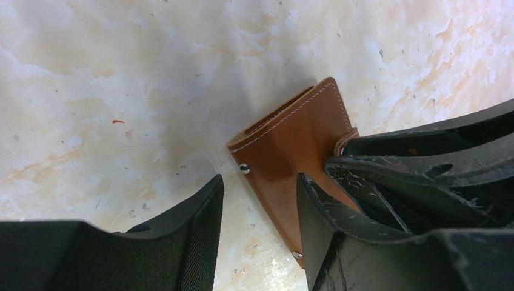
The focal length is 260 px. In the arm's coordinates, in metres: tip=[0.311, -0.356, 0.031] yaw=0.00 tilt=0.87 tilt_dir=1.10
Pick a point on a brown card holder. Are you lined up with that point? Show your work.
Brown card holder: at (282, 148)
Spot straight below the gripper: (258, 178)
Error right in the picture ≈ 0.013 m
Error up in the picture ≈ 0.017 m
Picture right, in the arm's axes = (cos(yaw), sin(yaw)) = (cos(0.00), sin(0.00)) = (1.000, 0.000)
Picture up, in the arm's axes = (-sin(yaw), cos(yaw)) = (0.000, 1.000)
Move = error right · picture right + error up · picture up = 0.013 · (1.000, 0.000) + 0.017 · (0.000, 1.000) = (0.013, 0.017) m
Goal = tip + move = (0.311, -0.356) + (0.013, 0.017) = (0.324, -0.339) m
Length of the move = √(0.013² + 0.017²) = 0.021 m
Lined up (within 0.02 m)? 0.021 ≥ 0.02, so no
